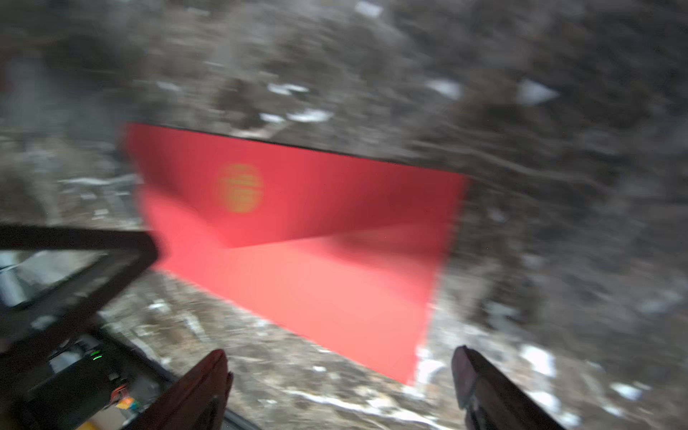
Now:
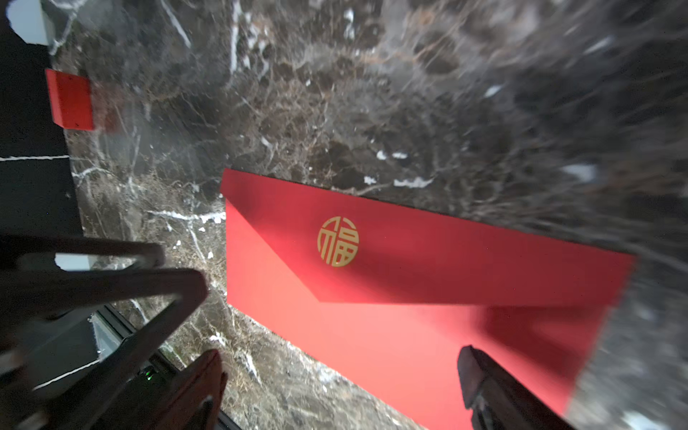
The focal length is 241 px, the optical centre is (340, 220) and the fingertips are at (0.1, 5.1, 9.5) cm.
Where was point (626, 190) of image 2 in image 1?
[483, 103]
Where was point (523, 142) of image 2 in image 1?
[401, 63]
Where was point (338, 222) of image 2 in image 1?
[241, 169]
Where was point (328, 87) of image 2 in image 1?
[222, 16]
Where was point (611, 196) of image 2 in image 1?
[473, 111]
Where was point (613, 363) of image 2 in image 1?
[474, 263]
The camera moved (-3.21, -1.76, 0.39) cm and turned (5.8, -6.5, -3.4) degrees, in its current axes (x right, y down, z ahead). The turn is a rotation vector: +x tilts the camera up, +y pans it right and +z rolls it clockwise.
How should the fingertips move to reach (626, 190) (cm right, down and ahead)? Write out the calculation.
Match in image 1: (483, 103)
Lens distortion: small
Without the rotation = (483, 103) rotated by (-5.8, 6.5, 3.4) degrees = (522, 134)
Disparity in x = 522 - 626 = -104 px
Pixels from centre = 522 - 340 = 182 px
Depth = (focal length × move right - pixels from centre × move ahead) / disparity = (241 × (-3.21) - 182 × 0.39) / (-104) = (-773.61 - 70.98) / (-104) = -844.59 / (-104) = 8.1 cm
Right of the camera = (x - centre x) × depth / focal length = (626 - 340) × 8.1 / 241 = 9.6 cm
Down from the camera = (y - centre y) × depth / focal length = (190 - 220) × 8.1 / 241 = -1.0 cm
Offset = (right, down, depth) - fingertips = (9.6, -1.0, 8.1) - (0.1, 5.1, 9.5) = (9.5, -6.1, -1.4) cm
Between the fingers? no
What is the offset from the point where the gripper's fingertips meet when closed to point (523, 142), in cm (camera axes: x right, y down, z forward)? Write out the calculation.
Match in image 1: (401, 63)
Lens distortion: small
Without the rotation = (401, 63) rotated by (-5.8, 6.5, 3.4) degrees = (435, 95)
Disparity in x = 435 - 523 = -88 px
Pixels from centre = 435 - 340 = 95 px
Depth = (focal length × move right - pixels from centre × move ahead) / disparity = (241 × (-3.21) - 95 × 0.39) / (-88) = (-773.61 - 37.05) / (-88) = -810.66 / (-88) = 9.2 cm
Right of the camera ≈ 7.0 cm
Down from the camera ≈ -2.8 cm
Offset = (right, down, depth) - fingertips = (7.0, -2.8, 9.2) - (0.1, 5.1, 9.5) = (6.9, -7.9, -0.3) cm
Between the fingers? no
